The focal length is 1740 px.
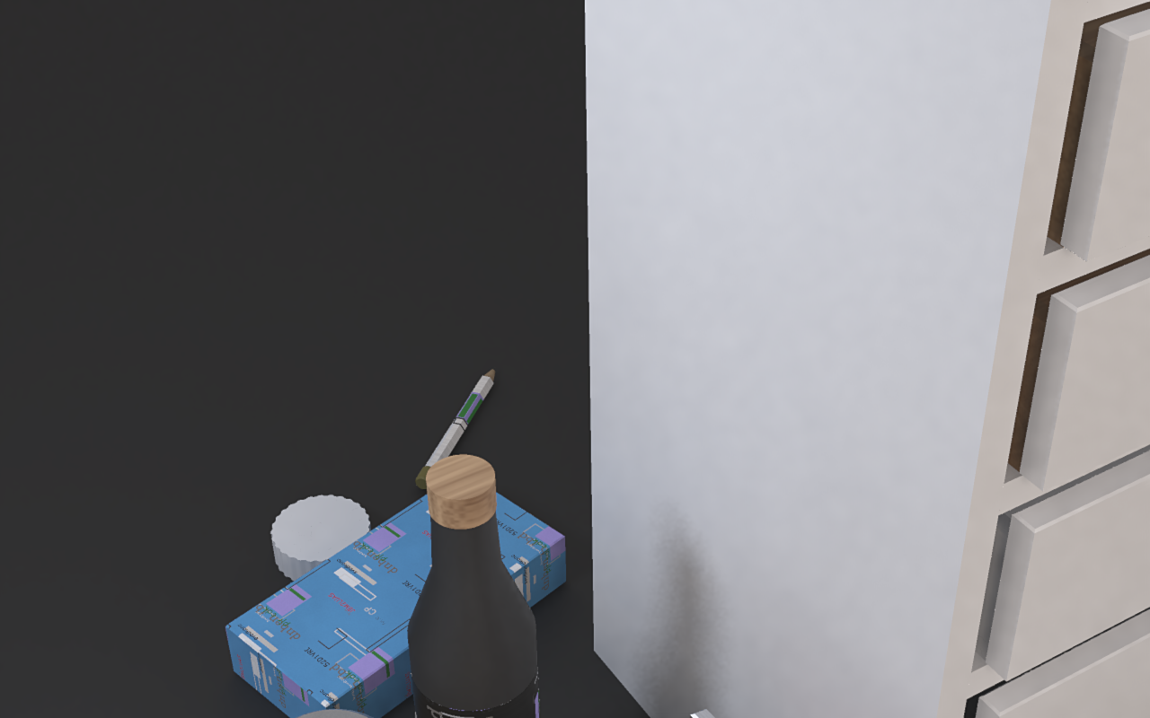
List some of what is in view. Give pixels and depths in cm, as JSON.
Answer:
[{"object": "pencil", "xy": [458, 425], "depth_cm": 113.6}, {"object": "box", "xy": [368, 612], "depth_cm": 96.2}]

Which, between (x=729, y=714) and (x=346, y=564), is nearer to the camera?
(x=729, y=714)

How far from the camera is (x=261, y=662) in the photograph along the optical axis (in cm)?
94.3

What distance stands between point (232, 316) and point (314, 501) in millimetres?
242

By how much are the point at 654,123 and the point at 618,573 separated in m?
0.285

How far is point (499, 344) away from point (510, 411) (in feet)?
0.252

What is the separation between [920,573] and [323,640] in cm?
39.5

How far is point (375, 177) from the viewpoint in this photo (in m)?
1.409

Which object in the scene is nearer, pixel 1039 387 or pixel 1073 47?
pixel 1073 47

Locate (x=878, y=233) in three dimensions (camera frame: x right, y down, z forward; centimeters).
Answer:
(10.7, -4.4, 61.7)

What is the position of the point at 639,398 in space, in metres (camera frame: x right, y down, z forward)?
(0.031, 0.019, 0.829)

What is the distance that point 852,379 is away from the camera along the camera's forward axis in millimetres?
662

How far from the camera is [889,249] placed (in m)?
0.614

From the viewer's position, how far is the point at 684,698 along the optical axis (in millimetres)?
899

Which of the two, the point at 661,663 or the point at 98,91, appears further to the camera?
the point at 98,91

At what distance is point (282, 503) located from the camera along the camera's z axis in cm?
109.2

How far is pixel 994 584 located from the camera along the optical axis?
0.669 metres

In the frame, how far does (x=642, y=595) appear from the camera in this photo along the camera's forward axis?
90.2 cm
